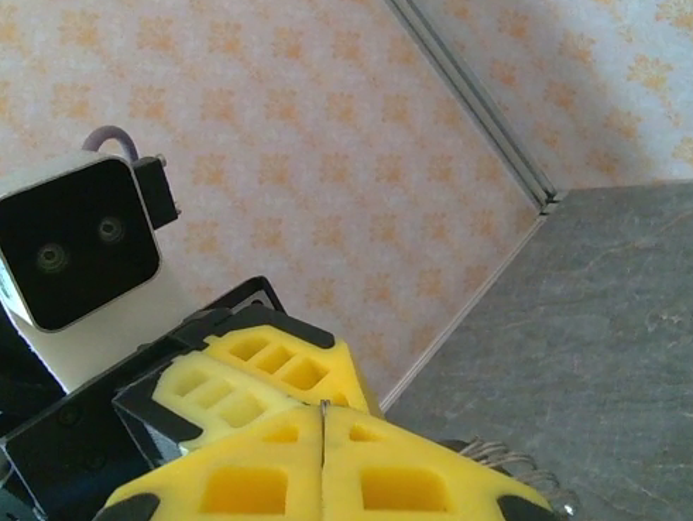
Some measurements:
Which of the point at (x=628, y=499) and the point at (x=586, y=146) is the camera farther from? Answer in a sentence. I think the point at (x=586, y=146).
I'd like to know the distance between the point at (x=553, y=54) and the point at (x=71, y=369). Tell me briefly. Approximately 74.4 cm.
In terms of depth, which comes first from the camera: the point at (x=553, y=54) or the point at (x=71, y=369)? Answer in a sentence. The point at (x=71, y=369) is closest.
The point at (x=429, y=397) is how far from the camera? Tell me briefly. Looks like 74.8 cm.
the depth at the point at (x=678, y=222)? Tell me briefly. Roughly 67.8 cm from the viewpoint.
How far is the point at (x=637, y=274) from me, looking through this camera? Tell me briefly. About 66.1 cm.
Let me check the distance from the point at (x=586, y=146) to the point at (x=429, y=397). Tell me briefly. ~43.8 cm
